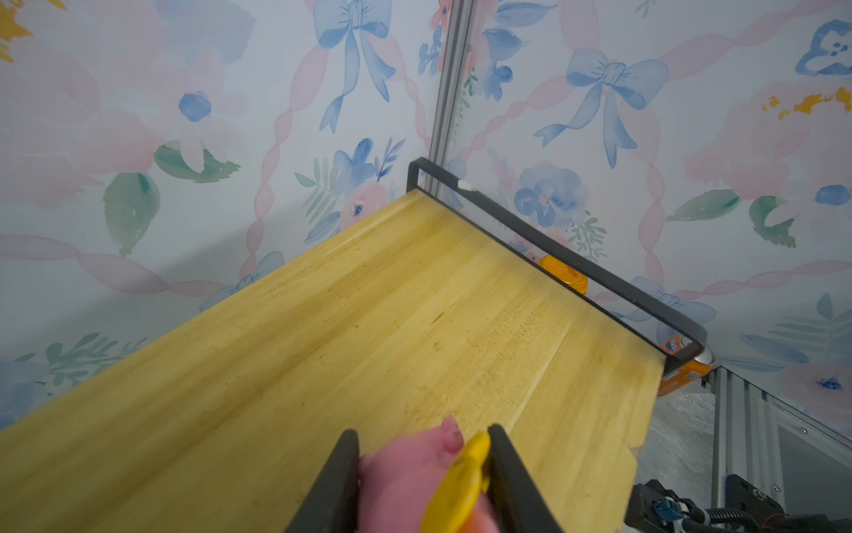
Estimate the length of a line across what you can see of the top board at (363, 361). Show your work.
Physical size: about 27.6 cm
Endpoints: (120, 361), (663, 361)
Size in the image = 663 - 120 = 543 px
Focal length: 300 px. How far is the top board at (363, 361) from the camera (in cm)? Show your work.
Depth = focal length * physical size / size in the image = 300 * 27.6 / 543 = 15.2 cm
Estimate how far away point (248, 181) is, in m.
0.41
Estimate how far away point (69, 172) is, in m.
0.27
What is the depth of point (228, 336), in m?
0.15
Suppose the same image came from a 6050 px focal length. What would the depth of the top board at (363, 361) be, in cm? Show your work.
Depth = focal length * physical size / size in the image = 6050 * 27.6 / 543 = 307.5 cm
